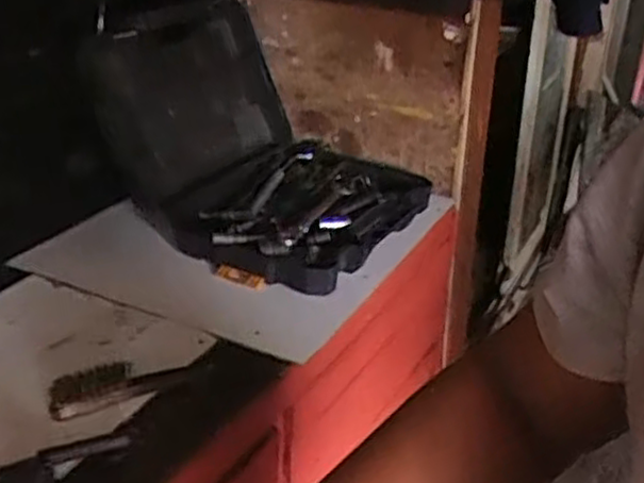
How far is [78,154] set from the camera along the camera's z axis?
130.0cm

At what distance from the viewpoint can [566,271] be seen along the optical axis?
1.104ft

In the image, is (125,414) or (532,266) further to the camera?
(532,266)

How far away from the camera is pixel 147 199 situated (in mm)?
1466

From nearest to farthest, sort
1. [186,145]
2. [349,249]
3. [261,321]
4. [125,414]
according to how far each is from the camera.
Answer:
[125,414] < [261,321] < [349,249] < [186,145]

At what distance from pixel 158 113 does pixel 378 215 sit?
1.394 feet

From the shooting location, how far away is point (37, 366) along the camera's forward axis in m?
1.073

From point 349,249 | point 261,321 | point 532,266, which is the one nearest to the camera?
point 261,321

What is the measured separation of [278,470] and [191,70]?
28.31 inches

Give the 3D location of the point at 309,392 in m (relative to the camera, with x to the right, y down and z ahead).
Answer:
(-0.019, 0.225, 1.165)

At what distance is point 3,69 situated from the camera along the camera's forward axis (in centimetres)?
117.2

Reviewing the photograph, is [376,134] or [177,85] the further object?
[376,134]

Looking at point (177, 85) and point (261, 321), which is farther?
point (177, 85)

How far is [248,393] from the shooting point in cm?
102.6

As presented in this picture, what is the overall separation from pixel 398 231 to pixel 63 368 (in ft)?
1.932

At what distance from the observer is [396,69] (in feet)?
4.847

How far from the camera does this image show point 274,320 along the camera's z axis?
115.8cm

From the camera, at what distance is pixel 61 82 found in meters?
1.225

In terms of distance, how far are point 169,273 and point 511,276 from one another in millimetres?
1261

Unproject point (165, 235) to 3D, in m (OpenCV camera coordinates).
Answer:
(-0.264, -0.010, 1.323)

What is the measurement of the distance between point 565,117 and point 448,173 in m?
1.007

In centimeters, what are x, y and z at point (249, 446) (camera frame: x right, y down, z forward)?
(-9.4, 26.7, 101.7)

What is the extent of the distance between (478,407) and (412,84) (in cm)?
112.3
